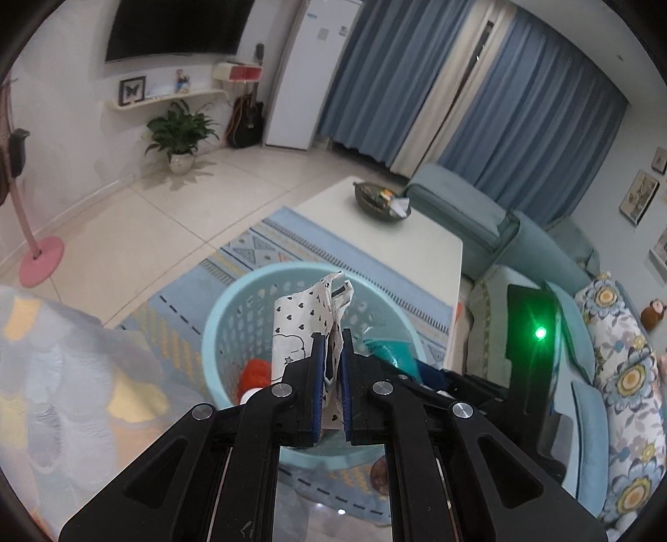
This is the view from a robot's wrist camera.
1. Work out how far pixel [268, 124] is from the camera's viewpoint.
2.03 m.
2. How far does pixel [441, 443] lie from the point of view of this shot?
0.06 m.
3. At what distance from the camera does pixel [495, 198] appear?
2.11 m.
4. How far from the camera would you say pixel [302, 120] is?
2.08 m.
5. Which one is more in the foreground, pixel [371, 124] or pixel [474, 99]?
Pixel [474, 99].
6. What's the depth to pixel [543, 202]?
1.85 m.
